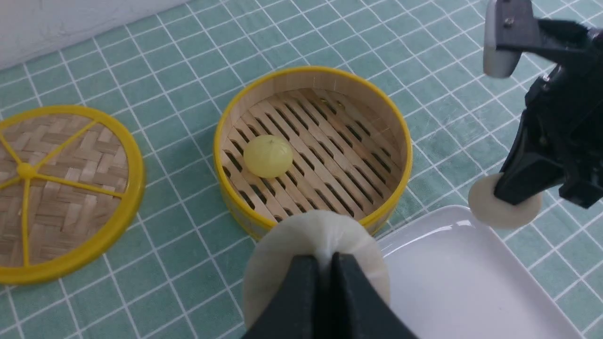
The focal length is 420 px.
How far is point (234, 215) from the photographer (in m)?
0.476

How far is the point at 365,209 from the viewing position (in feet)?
1.598

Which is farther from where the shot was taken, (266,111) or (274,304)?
(266,111)

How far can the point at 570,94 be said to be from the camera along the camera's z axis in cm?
30.5

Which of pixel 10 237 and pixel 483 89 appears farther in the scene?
pixel 483 89

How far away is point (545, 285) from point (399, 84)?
1.038ft

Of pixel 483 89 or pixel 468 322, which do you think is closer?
pixel 468 322

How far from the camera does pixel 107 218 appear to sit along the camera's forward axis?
1.567 ft

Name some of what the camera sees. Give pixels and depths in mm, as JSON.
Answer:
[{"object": "white plate", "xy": [452, 272], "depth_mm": 476}, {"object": "steamer basket", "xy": [311, 75], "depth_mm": 537}, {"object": "yellow bun", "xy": [267, 156], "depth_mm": 474}, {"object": "pale bun", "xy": [302, 240], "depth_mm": 119}, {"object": "flat woven lid", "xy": [56, 188], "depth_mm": 476}]

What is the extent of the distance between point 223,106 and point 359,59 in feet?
0.699

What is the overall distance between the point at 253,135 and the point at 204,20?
0.244 meters

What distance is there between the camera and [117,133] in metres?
0.531

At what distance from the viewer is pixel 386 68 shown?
2.044 feet

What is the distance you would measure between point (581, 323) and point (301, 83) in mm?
421

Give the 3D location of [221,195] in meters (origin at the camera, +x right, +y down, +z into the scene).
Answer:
(-0.101, 0.025, 0.517)

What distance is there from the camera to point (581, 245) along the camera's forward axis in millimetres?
504

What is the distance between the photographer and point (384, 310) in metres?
0.086

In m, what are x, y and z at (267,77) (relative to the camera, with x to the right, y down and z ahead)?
(-0.045, -0.119, 0.523)
